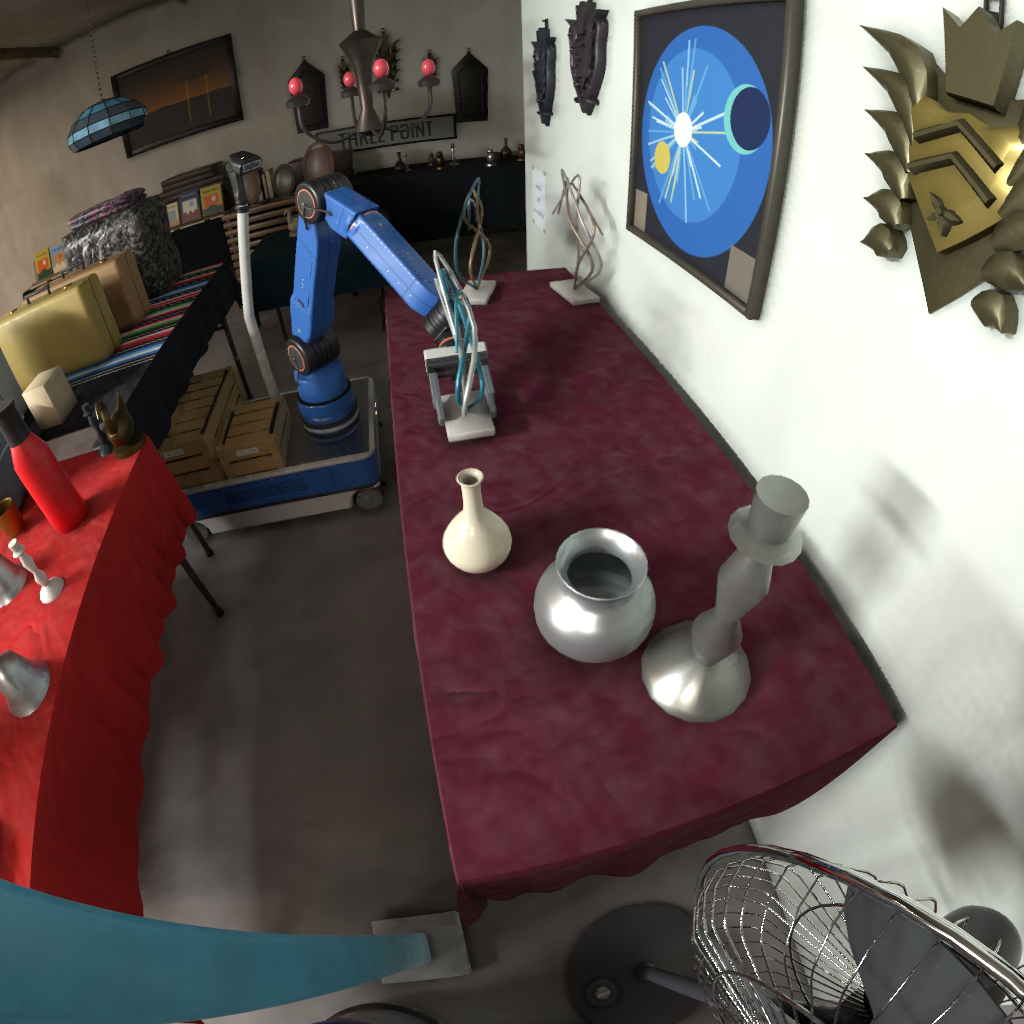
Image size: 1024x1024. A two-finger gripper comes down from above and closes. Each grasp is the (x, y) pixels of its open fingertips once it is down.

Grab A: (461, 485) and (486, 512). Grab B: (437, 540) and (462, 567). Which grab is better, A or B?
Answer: A

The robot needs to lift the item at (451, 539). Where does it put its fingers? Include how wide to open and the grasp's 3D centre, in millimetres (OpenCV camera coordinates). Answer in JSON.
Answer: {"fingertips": [[453, 512], [495, 490]], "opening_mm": 68, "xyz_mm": [-50, -15, 706]}

